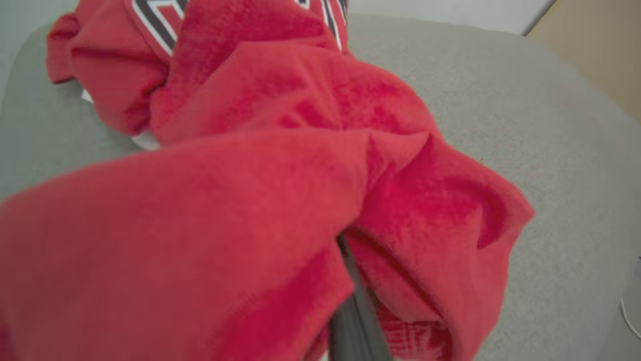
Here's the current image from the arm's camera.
The range from the camera to pixel (462, 103) is 9.4 inches.
Of pixel (561, 26) and pixel (375, 45), the lower depth value goes to pixel (375, 45).
The distance between the lens and pixel (556, 327) is 5.6 inches.
Depth-wise, of pixel (554, 36) and pixel (511, 304), the nearer is pixel (511, 304).
